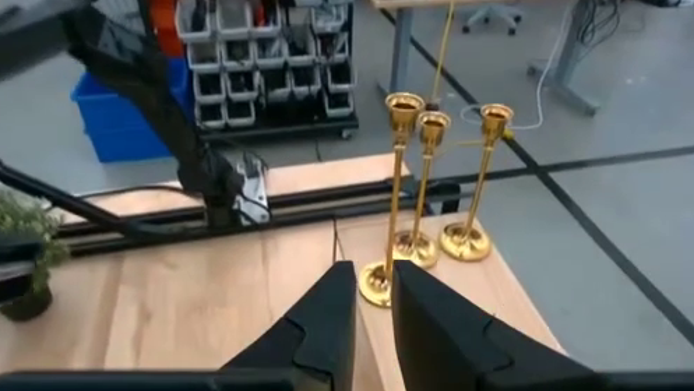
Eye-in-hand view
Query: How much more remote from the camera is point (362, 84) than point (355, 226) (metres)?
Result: Around 2.36 meters deeper.
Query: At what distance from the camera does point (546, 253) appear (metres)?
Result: 2.00 meters, roughly.
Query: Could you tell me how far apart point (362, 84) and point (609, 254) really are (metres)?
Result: Looks like 1.89 meters.
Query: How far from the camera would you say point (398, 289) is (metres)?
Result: About 0.10 meters from the camera.
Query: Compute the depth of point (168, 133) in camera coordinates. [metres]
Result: Estimated at 0.63 meters.
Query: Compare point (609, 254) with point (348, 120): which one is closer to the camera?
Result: That would be point (609, 254).
